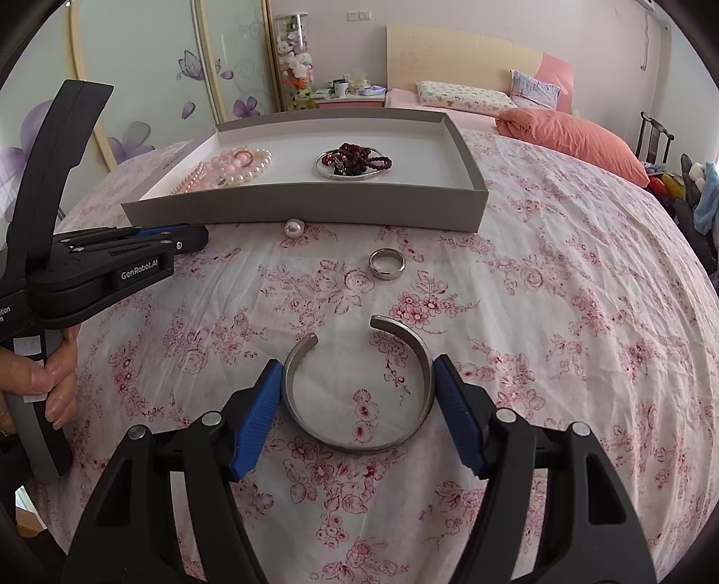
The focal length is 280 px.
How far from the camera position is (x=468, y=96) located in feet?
4.32

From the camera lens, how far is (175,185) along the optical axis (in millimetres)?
270

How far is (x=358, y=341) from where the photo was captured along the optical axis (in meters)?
0.14

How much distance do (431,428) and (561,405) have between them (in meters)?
0.07

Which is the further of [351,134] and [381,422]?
[351,134]

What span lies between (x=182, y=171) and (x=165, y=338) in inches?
9.83

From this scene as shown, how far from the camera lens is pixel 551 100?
1.30 meters

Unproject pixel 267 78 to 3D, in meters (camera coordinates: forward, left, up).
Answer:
(1.573, 0.700, 1.635)

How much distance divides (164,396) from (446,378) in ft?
0.47

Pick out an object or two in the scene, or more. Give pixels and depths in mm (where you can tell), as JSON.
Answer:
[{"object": "grey tray", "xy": [306, 207], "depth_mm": 183}, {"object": "silver ring", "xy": [387, 264]}, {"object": "silver cuff bracelet", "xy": [357, 431]}]

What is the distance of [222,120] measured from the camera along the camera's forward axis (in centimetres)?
124.2

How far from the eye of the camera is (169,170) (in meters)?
0.25

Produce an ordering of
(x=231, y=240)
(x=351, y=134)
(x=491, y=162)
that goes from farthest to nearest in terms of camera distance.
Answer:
(x=351, y=134)
(x=491, y=162)
(x=231, y=240)

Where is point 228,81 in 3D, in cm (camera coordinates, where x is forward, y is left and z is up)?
(117.5, 78.4, 126.5)

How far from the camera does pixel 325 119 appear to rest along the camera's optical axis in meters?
0.31

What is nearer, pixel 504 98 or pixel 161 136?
pixel 161 136

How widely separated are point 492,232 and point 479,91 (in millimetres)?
1919

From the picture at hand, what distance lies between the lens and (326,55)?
1.53 metres
